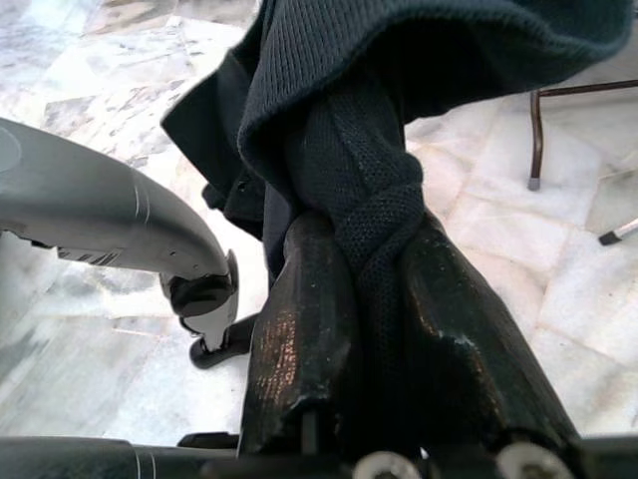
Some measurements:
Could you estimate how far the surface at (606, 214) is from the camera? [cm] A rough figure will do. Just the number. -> 92
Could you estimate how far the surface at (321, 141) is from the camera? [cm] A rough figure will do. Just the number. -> 8
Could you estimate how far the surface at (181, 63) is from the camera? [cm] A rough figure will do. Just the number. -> 133
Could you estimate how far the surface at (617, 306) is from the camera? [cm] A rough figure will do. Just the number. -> 82
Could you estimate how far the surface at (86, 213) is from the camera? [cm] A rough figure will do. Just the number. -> 31
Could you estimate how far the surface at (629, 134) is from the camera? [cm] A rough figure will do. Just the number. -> 102
